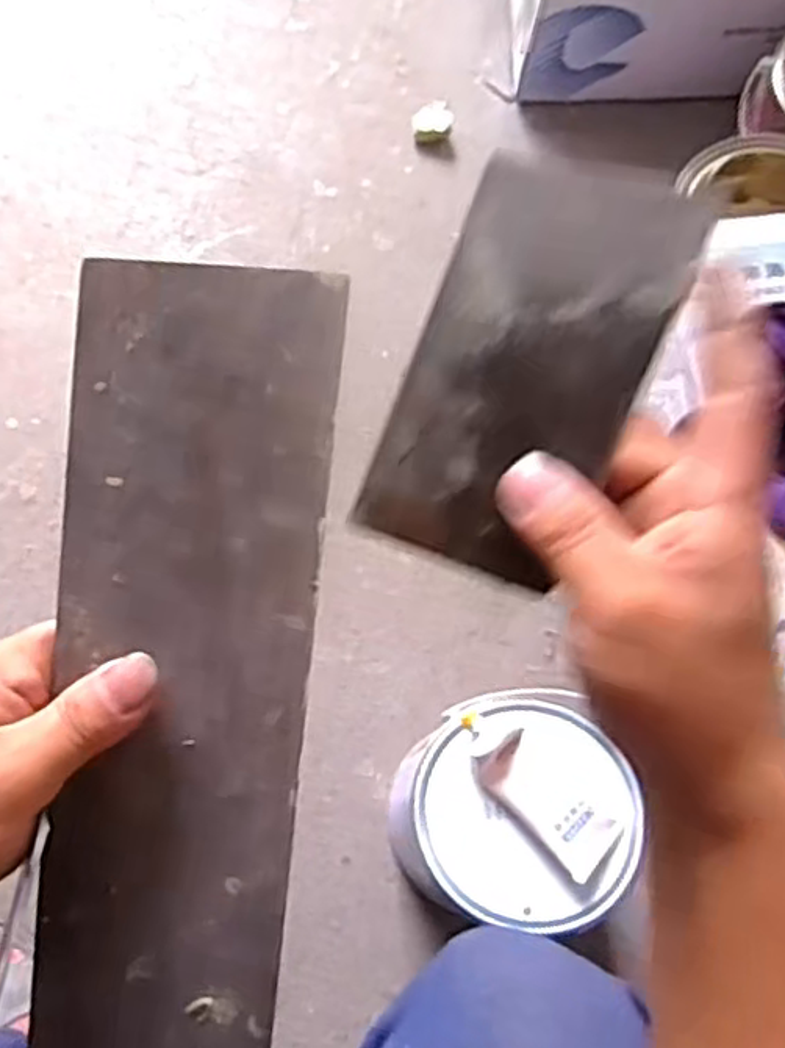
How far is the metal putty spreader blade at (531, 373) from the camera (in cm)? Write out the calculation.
Opposite edges: (612, 168), (456, 565)
Actual size ≈ 13.9 cm
Size in pixels = √((612 − 456)² + (565 − 168)²) = 427 px
Focal length ≈ 950 px
Depth = focal length × actual size ÷ size in pixels = 950 × 13.9 ÷ 427 = 30.9 cm
